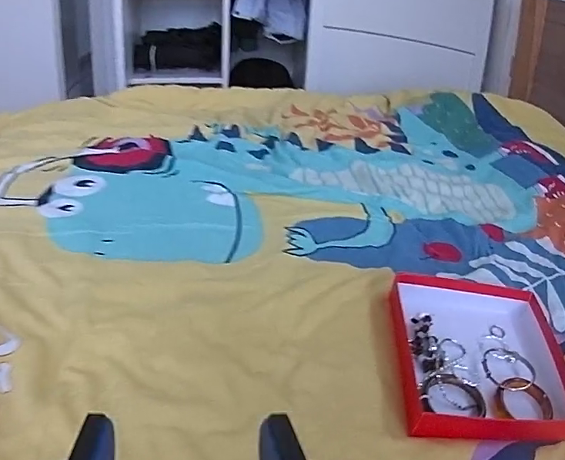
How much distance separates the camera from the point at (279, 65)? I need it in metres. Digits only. 2.059
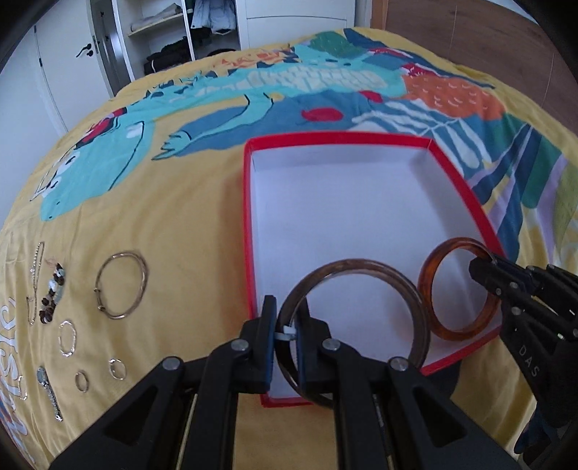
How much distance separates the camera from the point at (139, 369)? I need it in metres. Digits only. 0.120
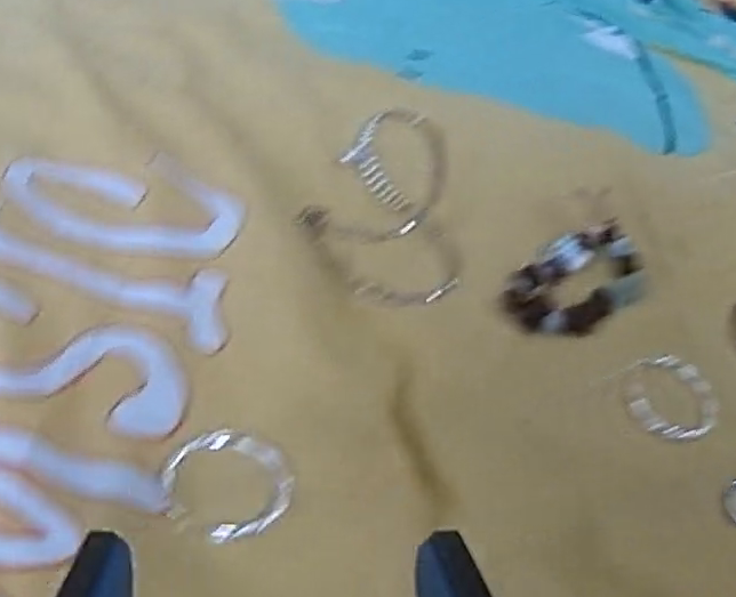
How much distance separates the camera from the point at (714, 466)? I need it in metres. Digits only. 0.246
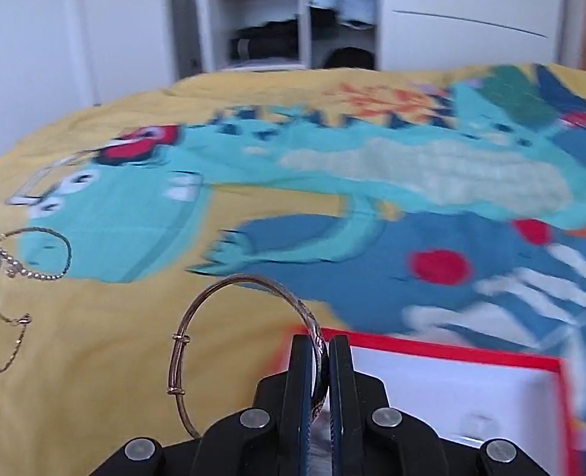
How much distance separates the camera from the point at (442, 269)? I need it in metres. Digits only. 0.343
